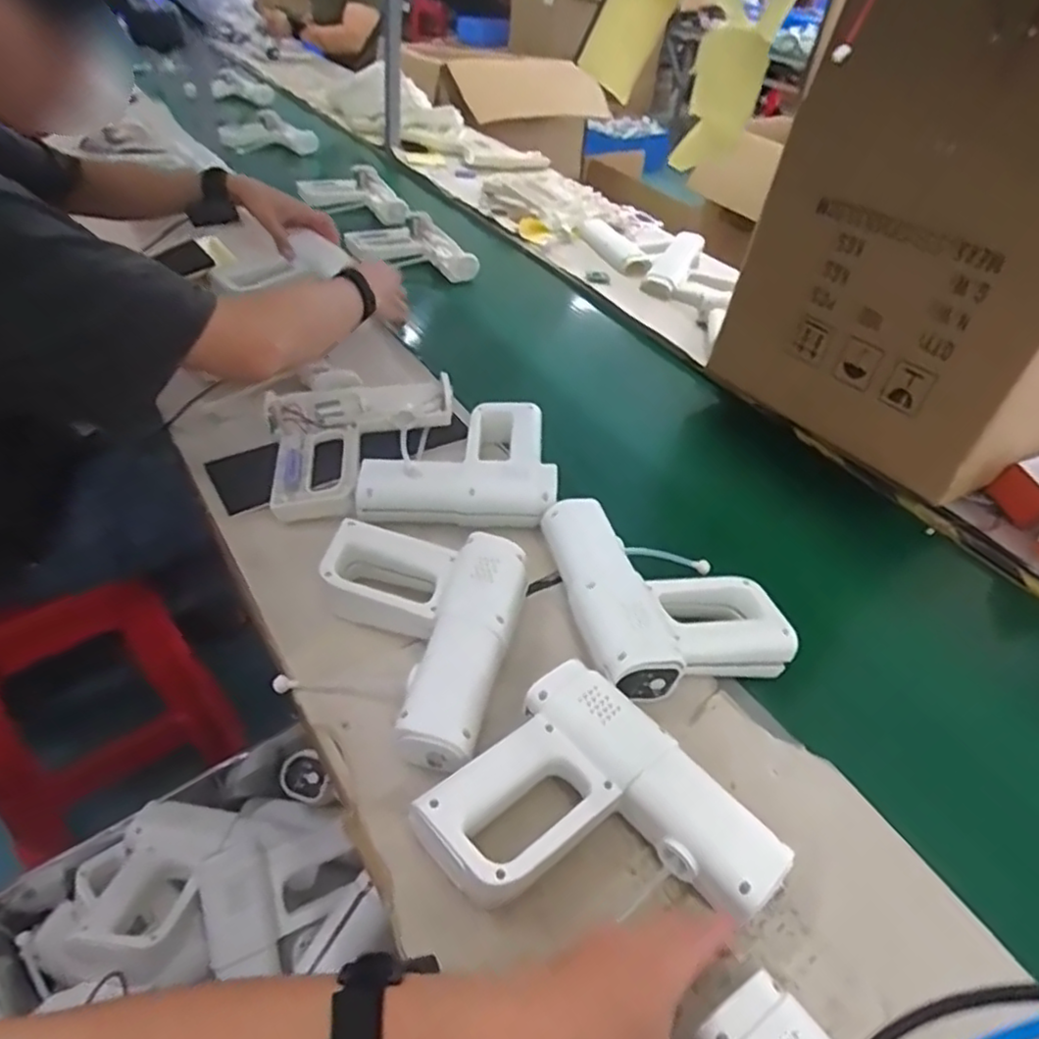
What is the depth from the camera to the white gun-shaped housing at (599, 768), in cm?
46.3
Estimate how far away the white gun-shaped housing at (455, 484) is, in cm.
75.5
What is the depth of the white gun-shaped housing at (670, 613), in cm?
64.4
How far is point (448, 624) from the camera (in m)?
0.550
